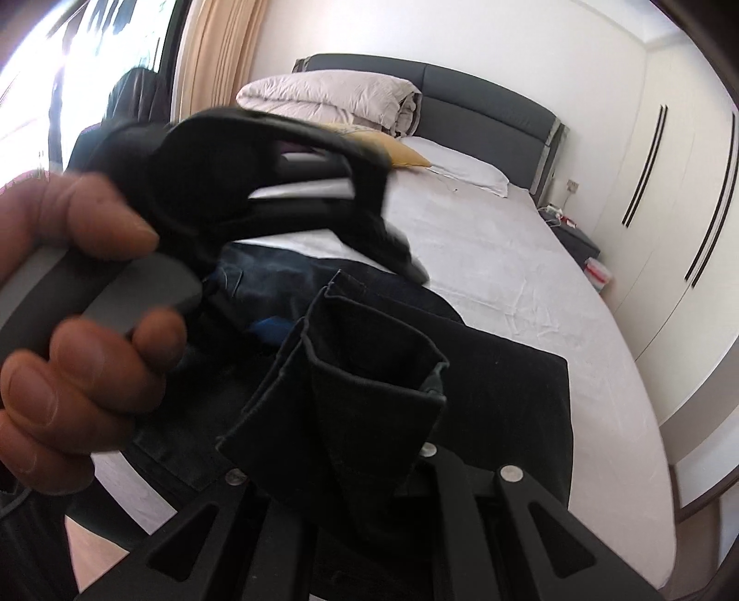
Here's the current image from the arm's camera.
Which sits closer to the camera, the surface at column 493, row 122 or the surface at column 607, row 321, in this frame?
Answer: The surface at column 607, row 321
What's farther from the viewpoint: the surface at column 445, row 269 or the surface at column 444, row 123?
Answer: The surface at column 444, row 123
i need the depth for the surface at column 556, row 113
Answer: 1.19 m
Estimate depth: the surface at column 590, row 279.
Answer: 1.28 m
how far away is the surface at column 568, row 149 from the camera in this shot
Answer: 1.31 m
